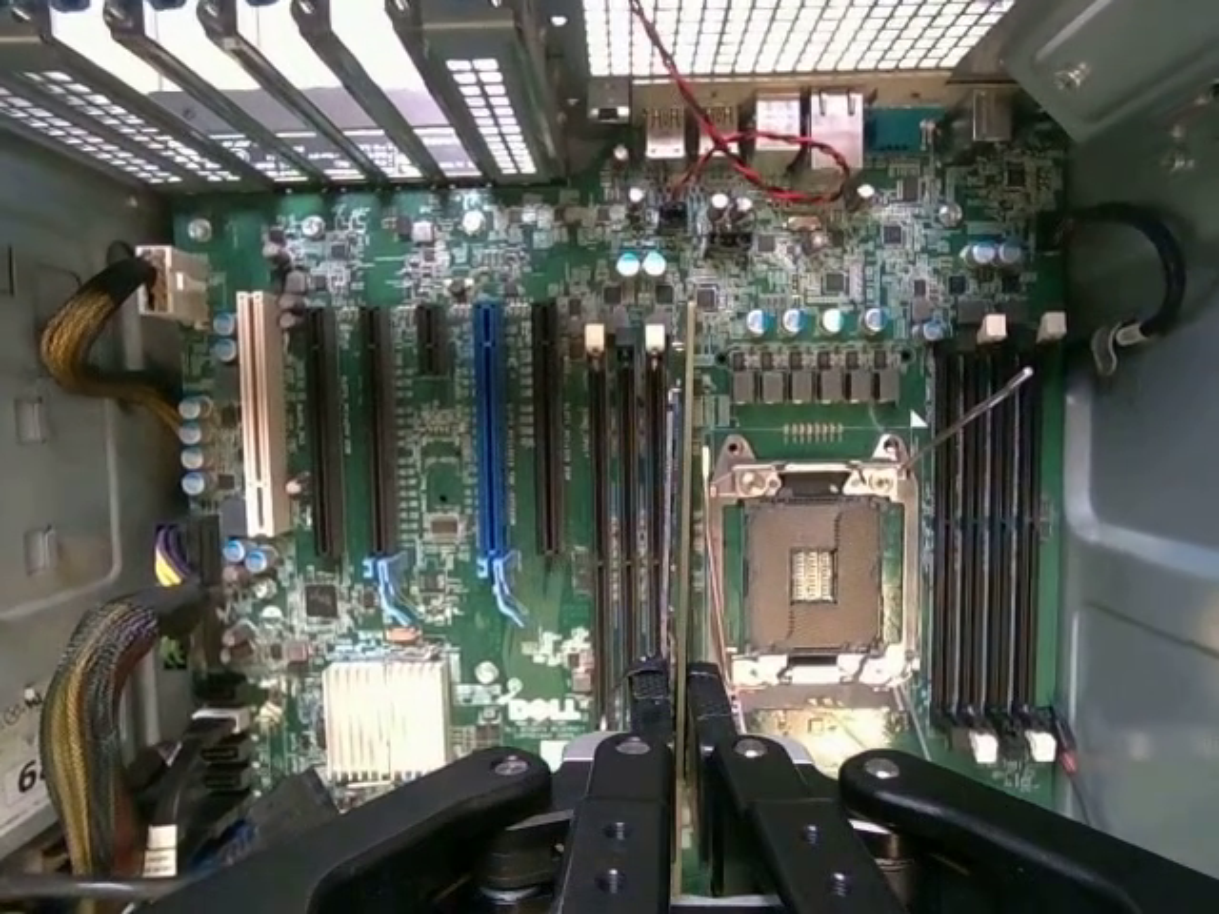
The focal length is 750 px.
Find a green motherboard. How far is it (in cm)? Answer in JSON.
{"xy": [454, 579], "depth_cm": 27.6}
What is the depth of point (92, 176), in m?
0.240
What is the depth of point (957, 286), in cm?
26.5
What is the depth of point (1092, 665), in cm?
25.6
